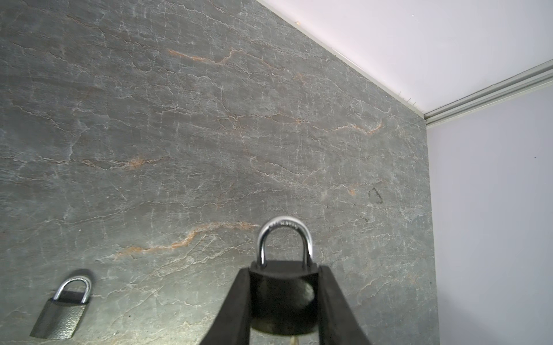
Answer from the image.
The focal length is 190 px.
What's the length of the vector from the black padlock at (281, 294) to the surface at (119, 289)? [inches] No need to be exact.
Approx. 10 in.
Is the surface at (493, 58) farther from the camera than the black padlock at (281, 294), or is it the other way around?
The surface at (493, 58).
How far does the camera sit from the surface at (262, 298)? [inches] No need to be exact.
Approx. 3 in.
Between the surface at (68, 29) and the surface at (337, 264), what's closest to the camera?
The surface at (68, 29).
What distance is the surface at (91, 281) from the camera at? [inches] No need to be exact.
Approx. 8 in.
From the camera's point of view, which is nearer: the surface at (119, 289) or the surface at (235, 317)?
The surface at (235, 317).
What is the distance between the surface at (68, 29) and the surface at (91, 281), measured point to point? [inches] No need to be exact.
Approx. 11 in.
